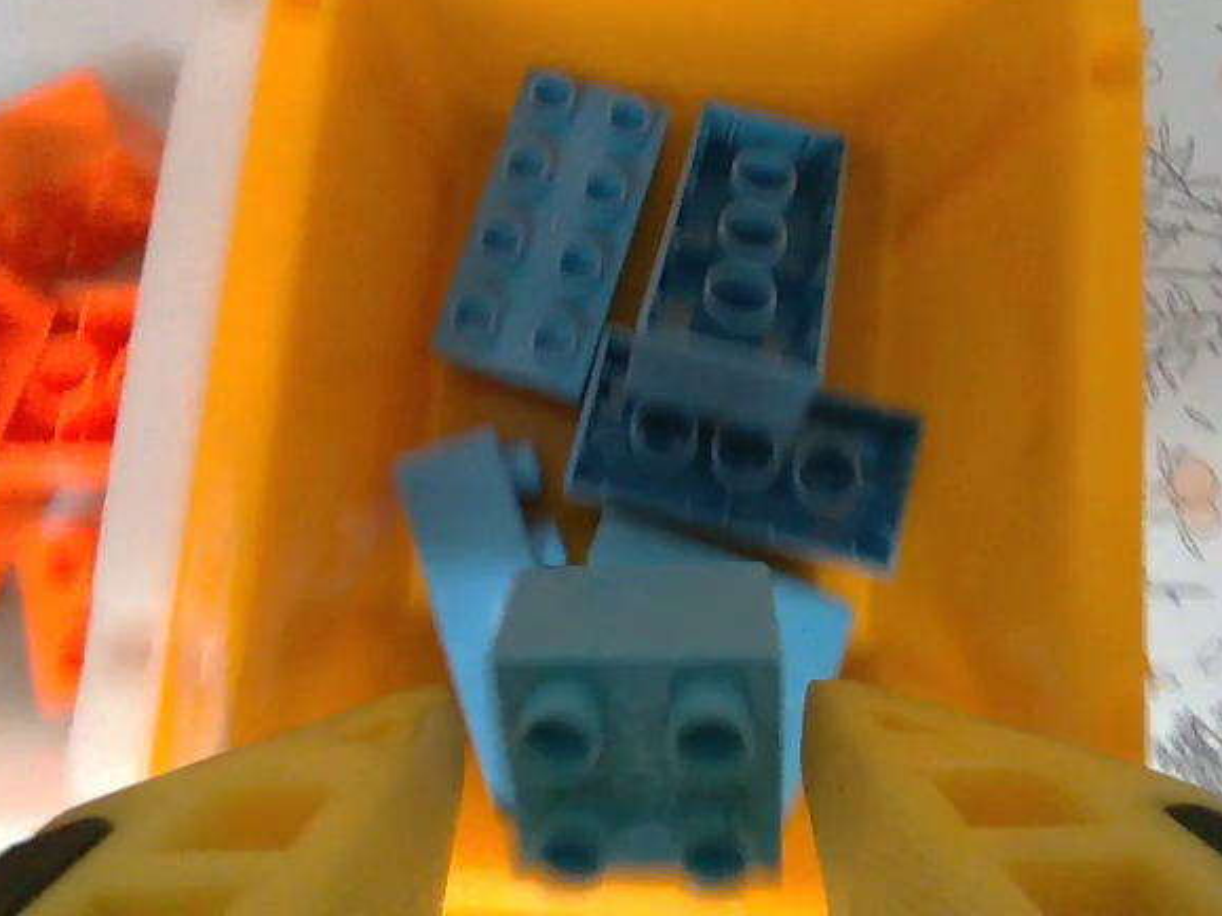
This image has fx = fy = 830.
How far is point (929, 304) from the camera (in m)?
0.156
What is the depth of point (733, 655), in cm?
8.2
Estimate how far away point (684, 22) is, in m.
0.144
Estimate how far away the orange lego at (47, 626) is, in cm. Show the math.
Real size ≈ 3.2 cm
Edge pixels: (39, 702), (60, 524)
Size in the image = √((60 − 39)² + (702 − 524)²) = 179 px
Depth = focal length × real size ÷ size in the image = 830 × 3.2 ÷ 179 = 14.8 cm
